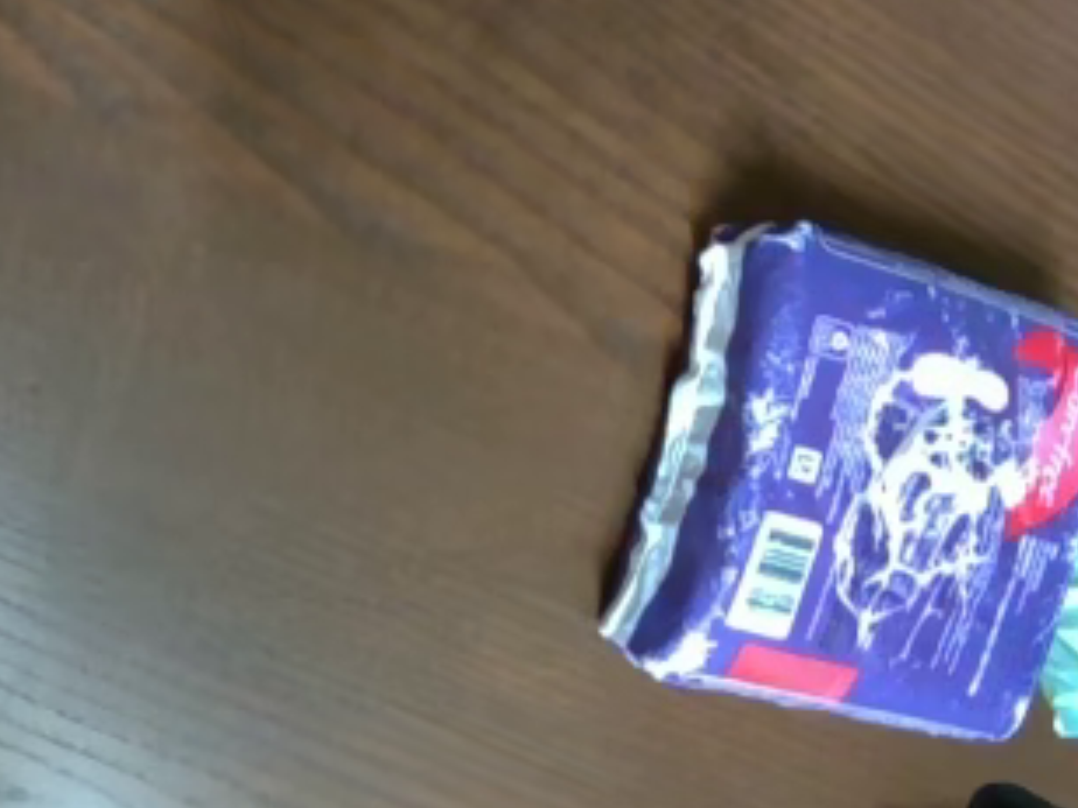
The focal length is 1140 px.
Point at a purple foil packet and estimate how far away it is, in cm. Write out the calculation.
Location: (890, 428)
Opposite edges: (793, 704), (934, 271)
Span in the image = √((934 − 793)² + (704 − 271)²) = 455 px
Physical span ≈ 12.4 cm
Depth = focal length × physical span / span in the image = 1140 × 12.4 / 455 = 31.1 cm
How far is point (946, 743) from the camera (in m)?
0.39
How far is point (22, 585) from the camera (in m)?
0.32
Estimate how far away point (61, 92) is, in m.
0.30
